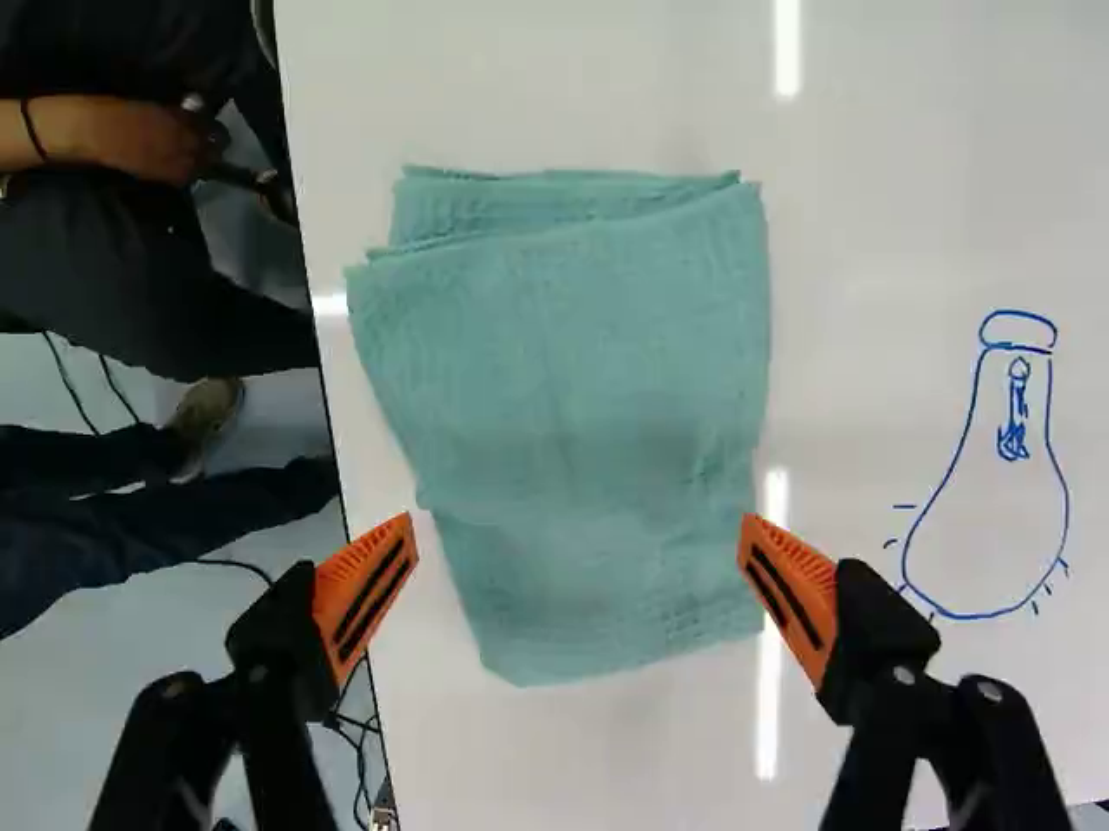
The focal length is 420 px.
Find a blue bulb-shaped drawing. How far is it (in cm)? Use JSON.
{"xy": [983, 544], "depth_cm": 21.9}
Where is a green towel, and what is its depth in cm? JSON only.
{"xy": [564, 328], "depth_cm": 18.7}
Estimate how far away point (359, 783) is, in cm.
116.0
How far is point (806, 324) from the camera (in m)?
0.204
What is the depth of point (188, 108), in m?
0.439
